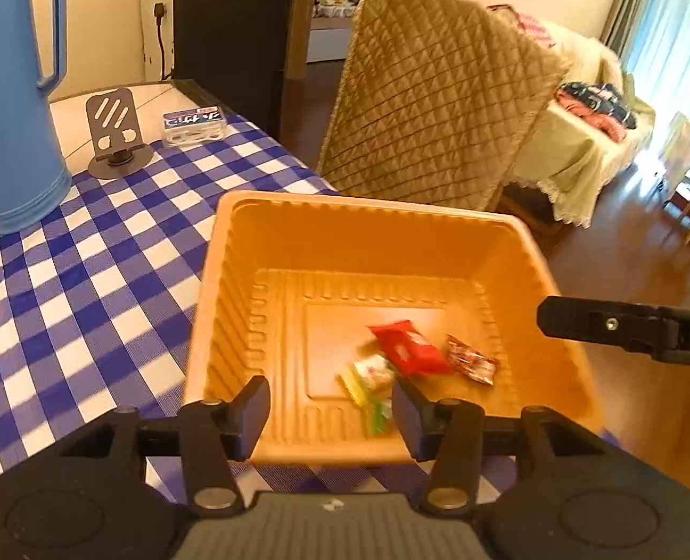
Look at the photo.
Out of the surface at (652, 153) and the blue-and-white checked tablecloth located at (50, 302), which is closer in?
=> blue-and-white checked tablecloth located at (50, 302)
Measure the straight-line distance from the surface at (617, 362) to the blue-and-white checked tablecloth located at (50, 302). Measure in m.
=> 1.85
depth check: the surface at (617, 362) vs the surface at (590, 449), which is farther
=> surface at (617, 362)
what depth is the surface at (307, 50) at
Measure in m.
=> 2.48
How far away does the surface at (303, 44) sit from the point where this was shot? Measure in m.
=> 2.42
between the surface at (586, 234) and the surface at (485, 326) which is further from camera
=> surface at (586, 234)
